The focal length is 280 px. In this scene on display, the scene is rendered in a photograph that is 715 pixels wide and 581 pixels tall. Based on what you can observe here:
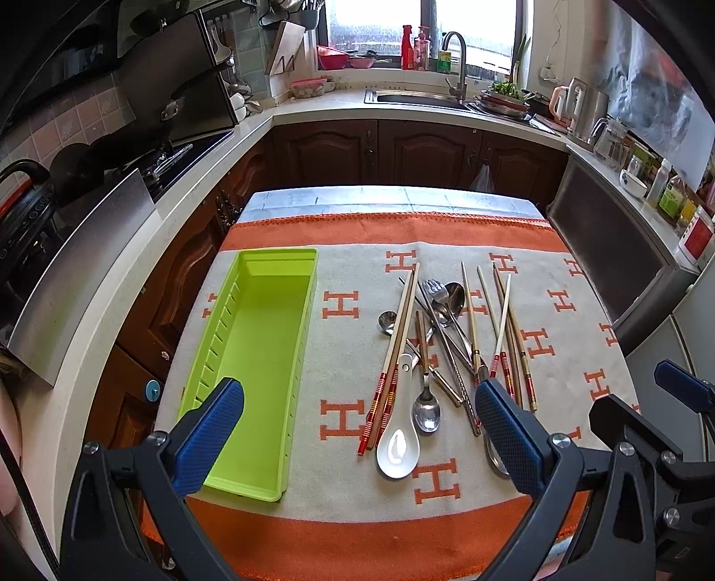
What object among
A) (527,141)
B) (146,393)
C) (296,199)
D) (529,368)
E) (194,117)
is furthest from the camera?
(527,141)

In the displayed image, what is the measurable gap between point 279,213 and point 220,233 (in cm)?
17.3

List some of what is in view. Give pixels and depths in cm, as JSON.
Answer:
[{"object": "orange-and-grey H-patterned cloth", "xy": [447, 233], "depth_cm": 44.3}, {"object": "lime-green organizer tray", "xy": [250, 358], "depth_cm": 30.5}]

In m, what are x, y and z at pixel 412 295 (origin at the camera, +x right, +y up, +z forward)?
(0.070, 0.010, 0.336)

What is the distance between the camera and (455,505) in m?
0.198

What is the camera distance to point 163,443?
0.202 ft

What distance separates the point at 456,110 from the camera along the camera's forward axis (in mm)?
735

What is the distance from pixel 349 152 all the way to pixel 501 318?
75.9 cm

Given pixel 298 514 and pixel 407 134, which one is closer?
pixel 298 514

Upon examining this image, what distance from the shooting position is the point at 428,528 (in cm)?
18.6

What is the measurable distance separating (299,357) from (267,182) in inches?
28.44

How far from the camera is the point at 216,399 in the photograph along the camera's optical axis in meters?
0.090

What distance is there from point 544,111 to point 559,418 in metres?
1.343

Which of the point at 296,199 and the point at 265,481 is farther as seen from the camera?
the point at 296,199

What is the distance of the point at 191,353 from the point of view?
311 millimetres

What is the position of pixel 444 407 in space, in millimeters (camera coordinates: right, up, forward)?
(94, -110, 265)

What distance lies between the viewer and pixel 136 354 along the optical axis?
1.019 feet

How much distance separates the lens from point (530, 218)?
49.2cm
